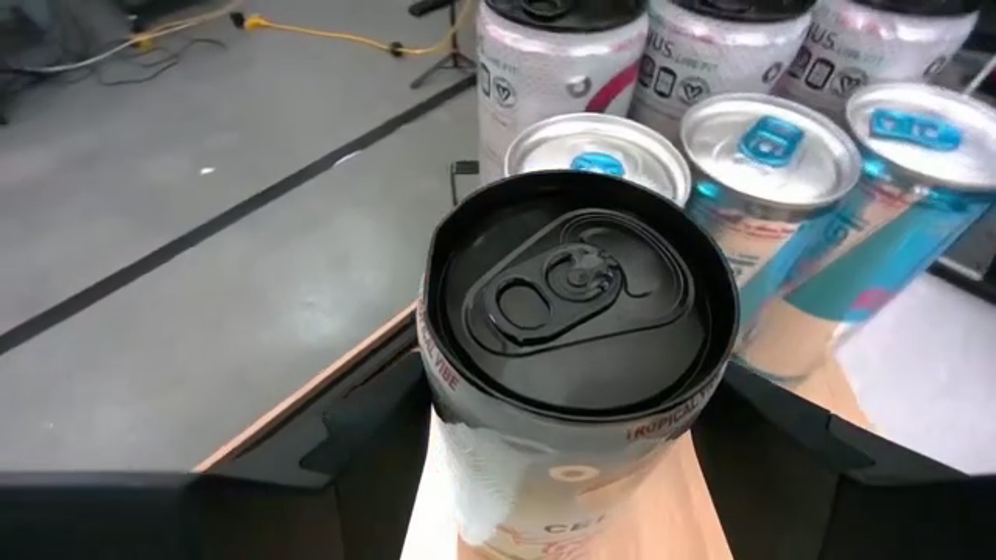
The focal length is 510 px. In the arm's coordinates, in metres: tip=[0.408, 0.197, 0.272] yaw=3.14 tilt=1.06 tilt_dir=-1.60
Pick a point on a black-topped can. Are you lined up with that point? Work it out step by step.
Black-topped can: at (576, 313)
Going straight down, the gripper lands at: (549, 372)
Offset right in the image ≈ 0.002 m
Offset up in the image ≈ -0.003 m
Image right, in the arm's axes = (cos(yaw), sin(yaw)) = (cos(3.14), sin(3.14)) = (-1.000, 0.002)
Image up, in the arm's axes = (-sin(yaw), cos(yaw)) = (-0.002, -1.000)
Move = offset right × image right + offset up × image up = 0.002 × (-1.000, 0.002) + (-0.003) × (-0.002, -1.000) = (-0.002, 0.003) m
Goal = tip + move = (0.408, 0.197) + (-0.002, 0.003) = (0.406, 0.200) m
Distance to move = √((-0.002)² + 0.003²) = 0.004 m
Lined up (within 0.02 m)? 0.004 < 0.02, so yes
